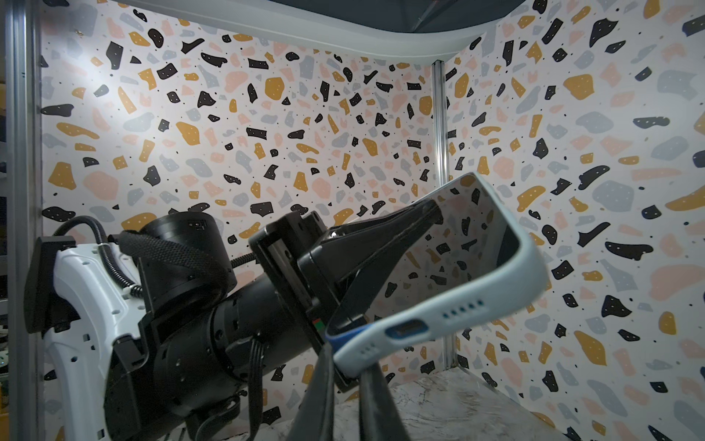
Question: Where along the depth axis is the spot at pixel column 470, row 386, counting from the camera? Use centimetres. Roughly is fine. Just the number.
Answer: 69

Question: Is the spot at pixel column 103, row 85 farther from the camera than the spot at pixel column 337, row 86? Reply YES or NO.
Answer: NO

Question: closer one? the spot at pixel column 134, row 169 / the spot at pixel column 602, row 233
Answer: spot at pixel column 602, row 233

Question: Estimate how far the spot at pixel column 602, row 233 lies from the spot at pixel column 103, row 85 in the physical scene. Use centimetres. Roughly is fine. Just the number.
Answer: 109

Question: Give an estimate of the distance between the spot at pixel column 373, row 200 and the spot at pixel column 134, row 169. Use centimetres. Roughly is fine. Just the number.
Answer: 61

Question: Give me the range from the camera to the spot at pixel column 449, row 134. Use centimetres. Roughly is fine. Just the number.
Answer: 83

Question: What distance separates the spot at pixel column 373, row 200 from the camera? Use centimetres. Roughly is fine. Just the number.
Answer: 78

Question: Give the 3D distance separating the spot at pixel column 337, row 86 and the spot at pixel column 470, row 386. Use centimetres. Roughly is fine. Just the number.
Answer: 90

